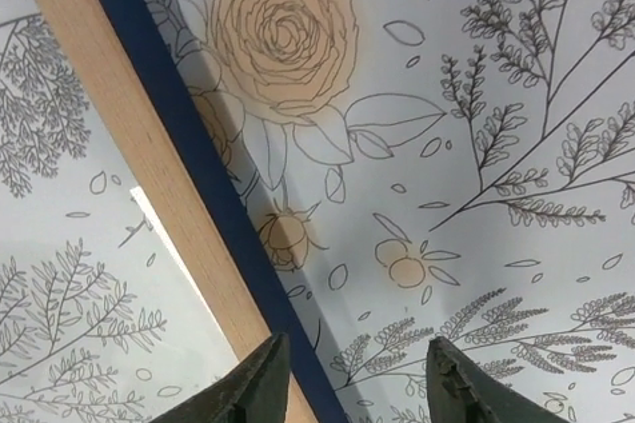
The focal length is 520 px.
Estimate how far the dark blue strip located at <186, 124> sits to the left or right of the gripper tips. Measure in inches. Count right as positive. -1.8
